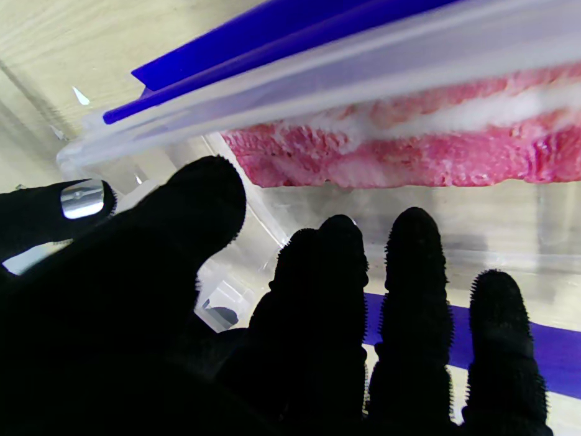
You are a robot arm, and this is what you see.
the surface at column 124, row 79 depth value:
18.9 centimetres.
the surface at column 513, row 293 vs the surface at column 489, row 215 nearer camera:
The surface at column 513, row 293.
estimated depth of the surface at column 245, row 258:
25.8 centimetres.
the surface at column 450, row 241 distance from lens:
16.1 centimetres.
the surface at column 84, row 99 z distance from camera:
22.0 centimetres.
the surface at column 142, row 22 range from camera:
15.6 centimetres.
